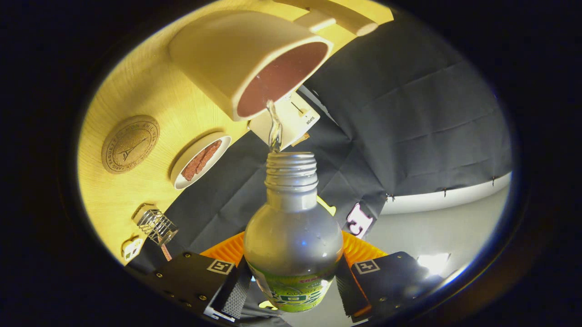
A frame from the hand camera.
Operator: what's the real distance point (293, 258) to point (194, 176)
Use millimeters.
Robot: 360
Operator: How far is it from the small white dish at (199, 160) over to the bottle at (293, 236)? Use millimeters.
Robot: 300
Operator: Okay, how far behind the bottle at (293, 236) does the small white dish at (199, 160) sit? Use millimeters.
Robot: 209
Operator: Which lies at a shorter distance from the camera: the white box at (291, 120) or point (293, 258)?
Robot: point (293, 258)
